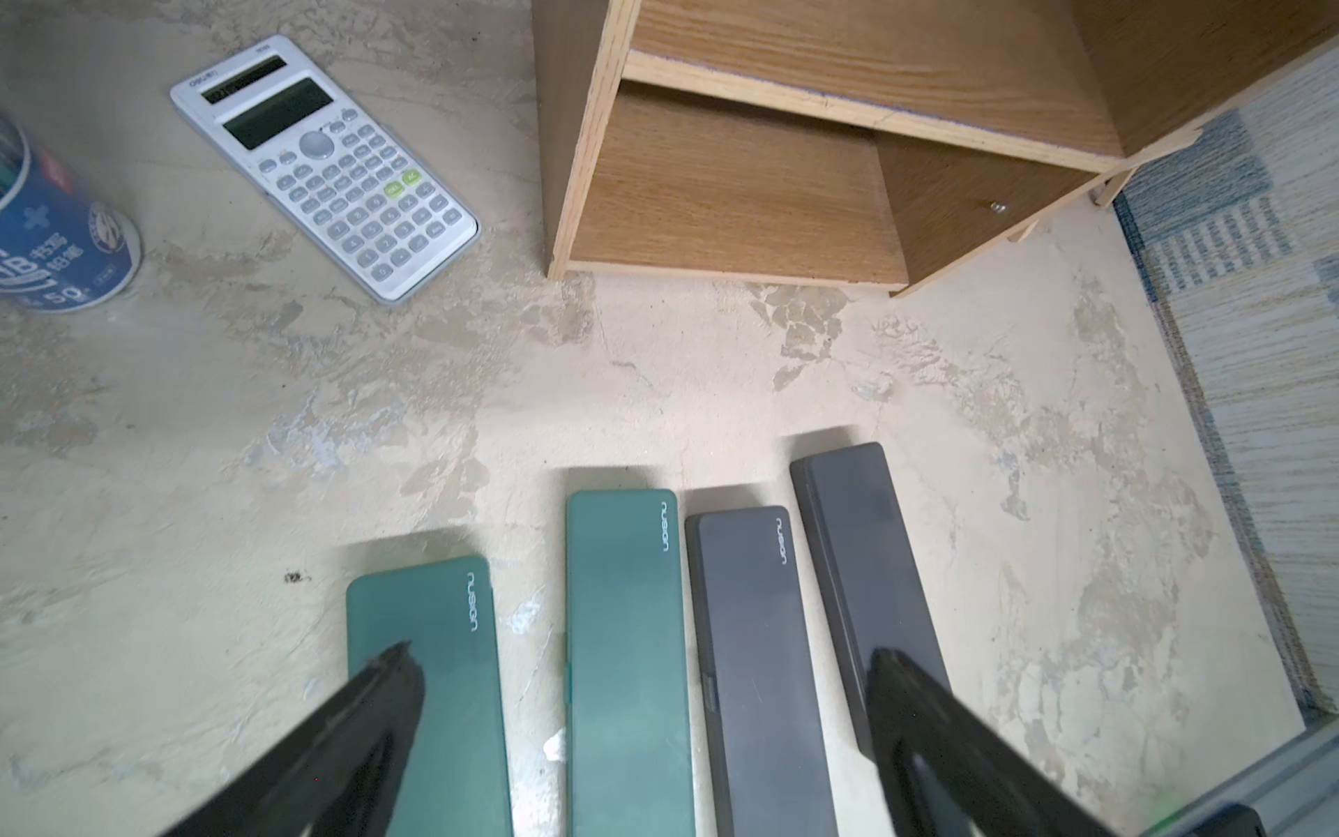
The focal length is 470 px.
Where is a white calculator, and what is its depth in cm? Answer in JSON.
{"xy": [328, 164], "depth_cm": 28.3}
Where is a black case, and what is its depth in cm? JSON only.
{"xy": [764, 730], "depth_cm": 27.5}
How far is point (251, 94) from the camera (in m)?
0.281
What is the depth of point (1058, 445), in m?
0.446
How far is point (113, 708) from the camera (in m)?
0.213
